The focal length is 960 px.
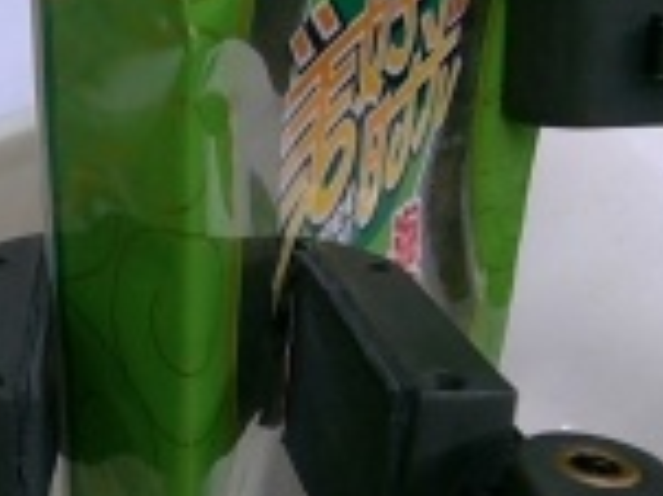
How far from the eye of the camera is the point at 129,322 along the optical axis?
0.09m

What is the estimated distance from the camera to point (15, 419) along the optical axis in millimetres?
73

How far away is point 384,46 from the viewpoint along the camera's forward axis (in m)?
0.11

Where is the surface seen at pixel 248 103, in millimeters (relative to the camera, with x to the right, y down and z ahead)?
(-8, -13, 85)

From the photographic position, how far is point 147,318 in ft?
0.28

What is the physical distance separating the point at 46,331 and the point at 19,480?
0.062 ft

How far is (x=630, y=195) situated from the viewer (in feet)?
0.97

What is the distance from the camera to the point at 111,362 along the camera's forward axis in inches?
3.44

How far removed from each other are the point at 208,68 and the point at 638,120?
8.7cm

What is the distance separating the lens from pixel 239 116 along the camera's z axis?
3.33 inches

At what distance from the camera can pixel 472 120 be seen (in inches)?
5.93

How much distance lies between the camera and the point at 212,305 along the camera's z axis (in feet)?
0.28

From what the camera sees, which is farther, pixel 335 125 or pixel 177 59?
pixel 335 125

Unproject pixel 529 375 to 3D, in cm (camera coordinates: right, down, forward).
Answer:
(4.4, 3.0, 23.6)

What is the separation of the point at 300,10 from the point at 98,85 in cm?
2.1

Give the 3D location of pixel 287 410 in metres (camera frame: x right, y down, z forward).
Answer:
(-0.005, 0.017, 0.100)

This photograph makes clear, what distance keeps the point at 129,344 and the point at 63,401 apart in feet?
0.04

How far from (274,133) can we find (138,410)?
2.9cm
